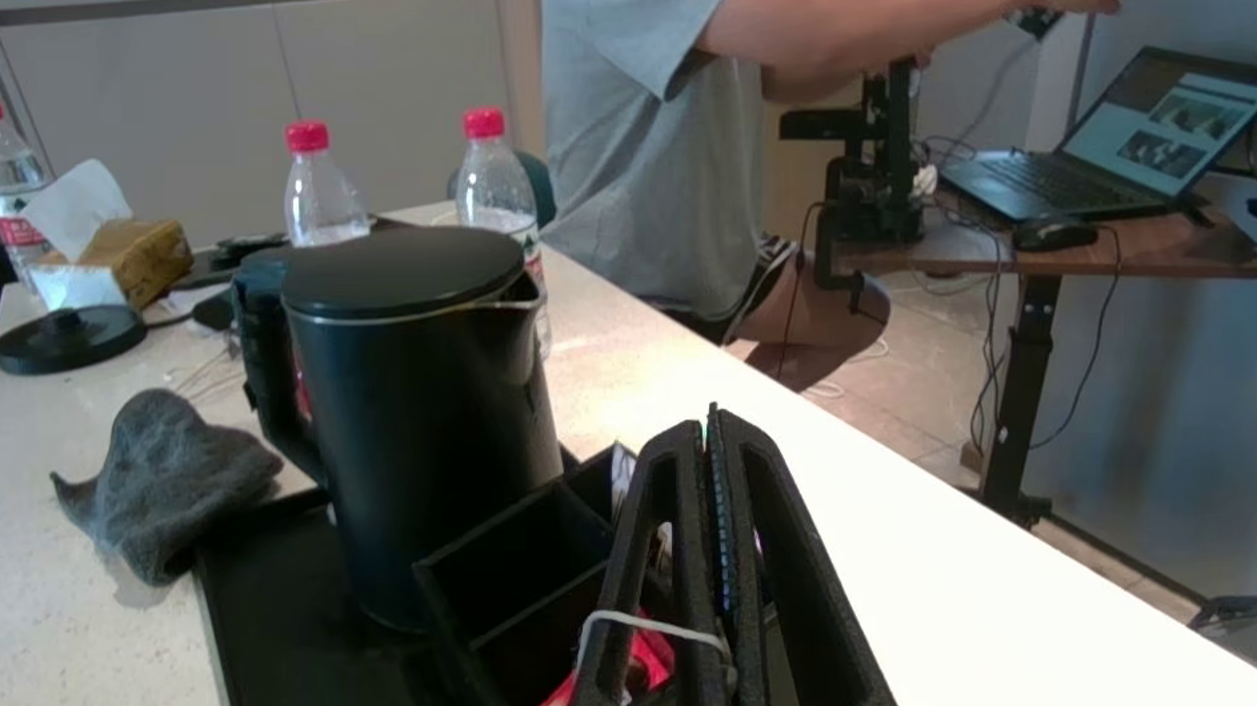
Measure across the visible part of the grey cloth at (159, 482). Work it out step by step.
Real size ≈ 11.4 cm
Endpoints: (96, 543), (218, 427)
Size in the image = sqrt((218 - 96)^2 + (543 - 427)^2) = 168 px
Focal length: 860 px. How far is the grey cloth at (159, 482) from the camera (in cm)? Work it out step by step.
Distance from the camera = focal length * real size / size in the image = 860 * 11.4 / 168 = 58.4 cm
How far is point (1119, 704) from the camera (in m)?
0.391
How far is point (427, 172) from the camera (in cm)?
213.5
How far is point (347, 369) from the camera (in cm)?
39.2
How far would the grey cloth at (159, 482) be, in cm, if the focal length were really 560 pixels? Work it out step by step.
Distance from the camera = focal length * real size / size in the image = 560 * 11.4 / 168 = 38.0 cm
